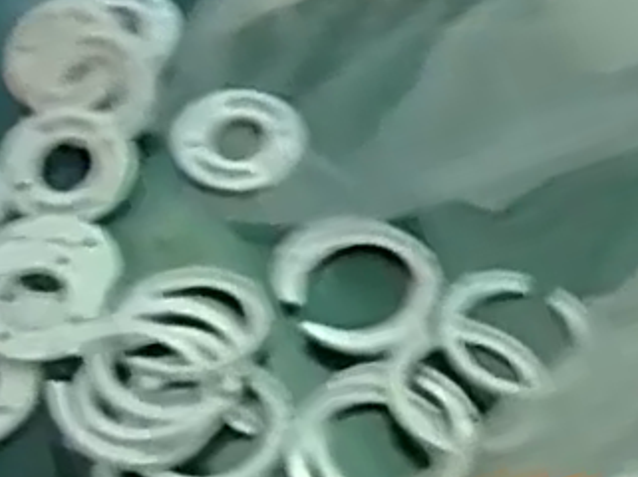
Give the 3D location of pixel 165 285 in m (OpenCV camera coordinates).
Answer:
(-0.050, 0.015, 0.465)

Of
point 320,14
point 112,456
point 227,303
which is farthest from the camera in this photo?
point 320,14

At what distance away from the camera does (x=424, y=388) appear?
447 mm

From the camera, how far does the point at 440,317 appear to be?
0.46 m

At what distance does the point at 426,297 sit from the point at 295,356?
0.05 meters

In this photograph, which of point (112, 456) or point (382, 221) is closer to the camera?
point (112, 456)

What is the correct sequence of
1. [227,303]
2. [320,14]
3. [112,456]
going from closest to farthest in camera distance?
[112,456] → [227,303] → [320,14]

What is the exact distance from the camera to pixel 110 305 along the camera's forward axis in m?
0.46

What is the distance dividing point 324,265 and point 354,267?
0.034ft

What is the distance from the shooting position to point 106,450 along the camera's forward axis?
0.42 meters

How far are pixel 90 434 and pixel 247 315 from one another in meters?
0.07

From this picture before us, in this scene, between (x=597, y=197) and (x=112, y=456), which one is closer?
(x=112, y=456)

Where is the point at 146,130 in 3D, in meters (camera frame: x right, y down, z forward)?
(-0.061, -0.038, 0.506)

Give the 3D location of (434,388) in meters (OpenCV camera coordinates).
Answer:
(0.036, 0.047, 0.447)

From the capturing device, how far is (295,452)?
434 millimetres

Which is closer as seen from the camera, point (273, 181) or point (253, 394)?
point (253, 394)

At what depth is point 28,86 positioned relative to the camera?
1.667 ft

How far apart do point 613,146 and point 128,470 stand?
0.689ft

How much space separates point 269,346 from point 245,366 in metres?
0.01

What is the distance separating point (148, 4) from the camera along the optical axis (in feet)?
1.74

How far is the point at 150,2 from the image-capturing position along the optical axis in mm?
531

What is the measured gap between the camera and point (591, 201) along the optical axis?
49.8 cm

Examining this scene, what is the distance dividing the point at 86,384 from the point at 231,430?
46mm
